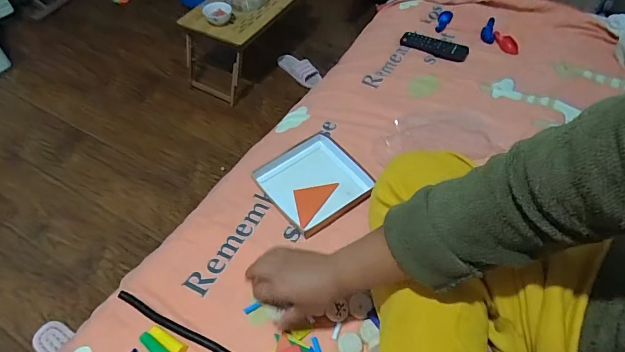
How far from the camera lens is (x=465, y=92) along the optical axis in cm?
90.8

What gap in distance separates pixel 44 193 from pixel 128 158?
0.943 ft

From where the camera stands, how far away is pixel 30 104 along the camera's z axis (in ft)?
5.380

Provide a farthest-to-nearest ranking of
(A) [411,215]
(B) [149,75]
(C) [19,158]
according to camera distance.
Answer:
(B) [149,75] → (C) [19,158] → (A) [411,215]

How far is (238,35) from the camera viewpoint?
1.436 m

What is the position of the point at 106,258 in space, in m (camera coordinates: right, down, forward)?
(-0.609, 0.244, 1.159)

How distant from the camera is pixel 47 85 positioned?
1.728 metres

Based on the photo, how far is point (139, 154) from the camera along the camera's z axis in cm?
142.9

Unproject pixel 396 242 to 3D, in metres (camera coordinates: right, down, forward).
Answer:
(0.090, 0.071, 0.418)

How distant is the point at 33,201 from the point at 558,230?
4.909 ft

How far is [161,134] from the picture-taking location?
4.932 ft

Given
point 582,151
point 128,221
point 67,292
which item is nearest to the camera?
point 582,151

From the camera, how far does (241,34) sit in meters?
1.439

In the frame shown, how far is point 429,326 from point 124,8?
2.372m

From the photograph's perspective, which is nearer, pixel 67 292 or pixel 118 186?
pixel 67 292

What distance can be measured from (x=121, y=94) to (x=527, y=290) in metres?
1.710

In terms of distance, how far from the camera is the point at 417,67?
0.969 m

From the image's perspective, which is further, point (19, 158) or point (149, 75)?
point (149, 75)

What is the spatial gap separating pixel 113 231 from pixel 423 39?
3.496 ft

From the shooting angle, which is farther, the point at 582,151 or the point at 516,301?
the point at 516,301

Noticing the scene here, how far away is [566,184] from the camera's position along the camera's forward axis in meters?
0.301

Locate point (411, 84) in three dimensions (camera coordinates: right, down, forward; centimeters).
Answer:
(23.5, -21.7, 92.9)

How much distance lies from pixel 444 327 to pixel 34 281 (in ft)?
3.807
